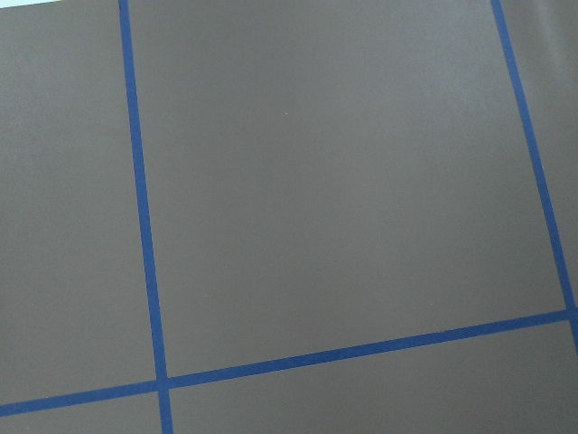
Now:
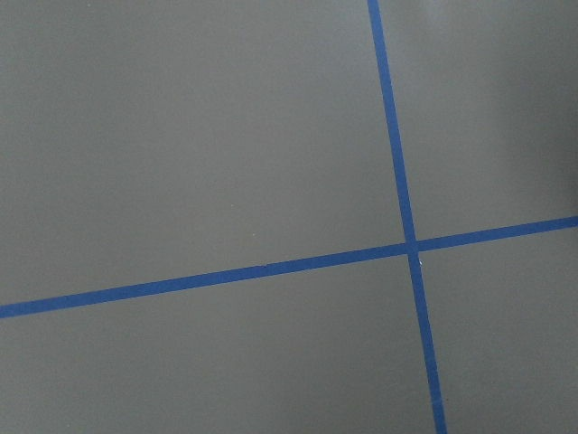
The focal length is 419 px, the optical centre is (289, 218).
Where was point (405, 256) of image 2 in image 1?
[567, 322]
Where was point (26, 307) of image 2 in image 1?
[245, 370]
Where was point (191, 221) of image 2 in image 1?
[377, 293]
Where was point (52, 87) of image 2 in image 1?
[259, 183]
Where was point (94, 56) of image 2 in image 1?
[291, 157]
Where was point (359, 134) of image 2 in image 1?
[517, 213]
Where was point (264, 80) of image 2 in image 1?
[431, 170]
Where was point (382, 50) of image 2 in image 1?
[530, 139]
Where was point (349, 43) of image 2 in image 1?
[502, 135]
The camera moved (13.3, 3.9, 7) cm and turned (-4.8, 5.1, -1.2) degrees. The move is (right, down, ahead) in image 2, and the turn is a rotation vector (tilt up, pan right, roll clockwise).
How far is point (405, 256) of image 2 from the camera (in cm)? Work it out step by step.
Same point in image 1: (567, 322)
Lens distortion: small
Without the rotation = (567, 322) rotated by (4.8, -5.1, 1.2) degrees = (510, 286)
Shift in x = 510 − 405 = 105 px
Pixels from centre = 510 − 289 = 221 px
Depth = (focal length × move right − pixels from centre × move ahead) ÷ shift = (419 × 13.3 − 221 × 7) ÷ 105 = (5572.7 − 1547) ÷ 105 = 4025.7 ÷ 105 = 38.3 cm
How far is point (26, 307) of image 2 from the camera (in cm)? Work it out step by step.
Same point in image 1: (245, 370)
Lens distortion: small
Without the rotation = (245, 370) rotated by (4.8, -5.1, 1.2) degrees = (206, 332)
Shift in x = 206 − 26 = 180 px
Pixels from centre = 206 − 289 = -83 px
Depth = (focal length × move right − pixels from centre × move ahead) ÷ shift = (419 × 13.3 − (-83) × 7) ÷ 180 = (5572.7 − (-581)) ÷ 180 = 6153.7 ÷ 180 = 34.2 cm
